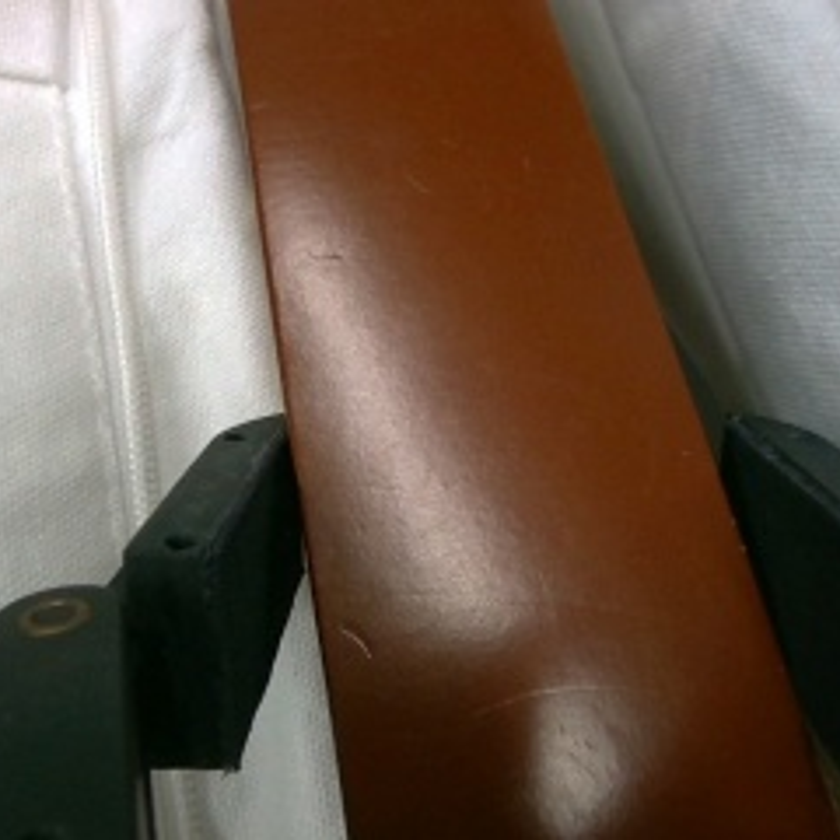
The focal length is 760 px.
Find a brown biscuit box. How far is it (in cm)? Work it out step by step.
Location: (491, 435)
Edge pixels: (298, 455), (685, 395)
Size in the image = √((685 − 298)² + (455 − 395)²) = 392 px
Actual size ≈ 4.3 cm
Distance = focal length × actual size ÷ size in the image = 760 × 4.3 ÷ 392 = 8.3 cm
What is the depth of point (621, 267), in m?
0.09
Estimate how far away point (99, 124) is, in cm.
12.9
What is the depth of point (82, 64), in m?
0.13
